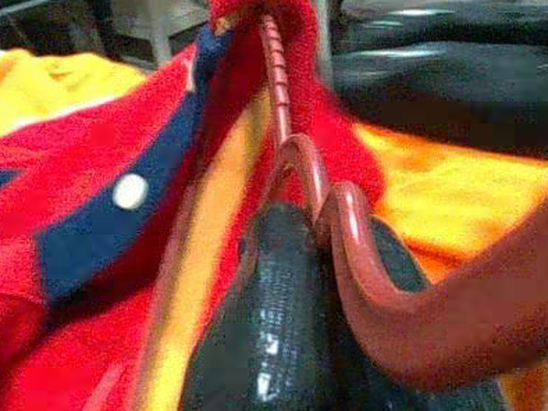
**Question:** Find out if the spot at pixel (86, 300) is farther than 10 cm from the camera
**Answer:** yes

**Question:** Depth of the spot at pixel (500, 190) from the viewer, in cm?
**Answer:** 28.9 cm

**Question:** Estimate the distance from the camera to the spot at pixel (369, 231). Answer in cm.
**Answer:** 7.3 cm

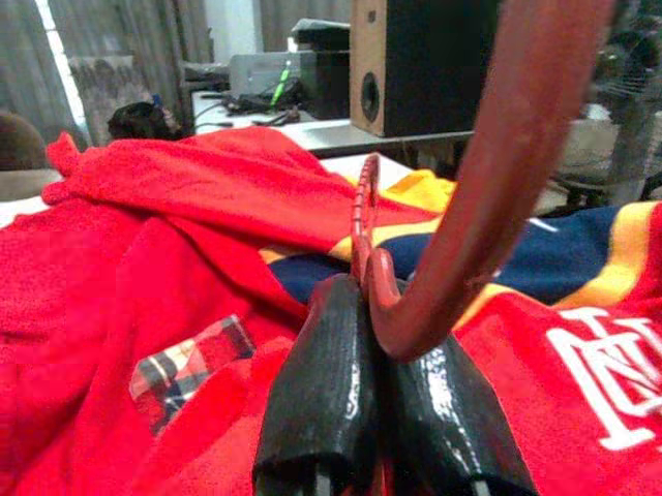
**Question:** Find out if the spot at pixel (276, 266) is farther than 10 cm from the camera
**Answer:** yes

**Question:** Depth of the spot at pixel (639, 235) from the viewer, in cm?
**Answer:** 27.0 cm

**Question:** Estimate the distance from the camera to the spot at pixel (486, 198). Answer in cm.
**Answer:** 4.8 cm

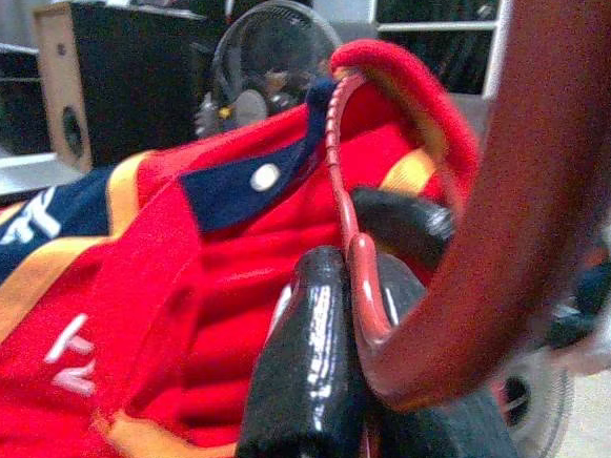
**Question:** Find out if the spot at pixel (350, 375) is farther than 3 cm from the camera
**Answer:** yes

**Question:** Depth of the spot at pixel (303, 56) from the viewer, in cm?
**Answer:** 85.0 cm

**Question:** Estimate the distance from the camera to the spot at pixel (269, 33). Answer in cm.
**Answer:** 86.5 cm

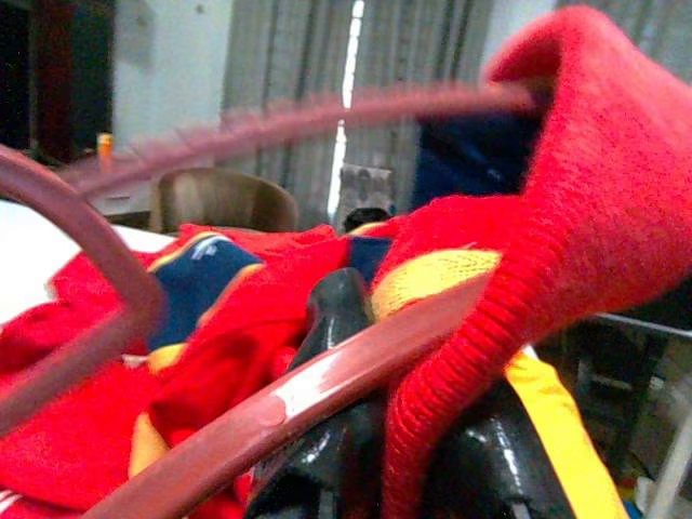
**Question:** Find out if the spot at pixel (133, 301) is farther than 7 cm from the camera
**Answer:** yes

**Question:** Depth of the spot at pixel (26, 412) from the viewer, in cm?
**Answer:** 10.3 cm

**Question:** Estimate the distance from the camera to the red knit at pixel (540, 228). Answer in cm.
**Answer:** 5.4 cm

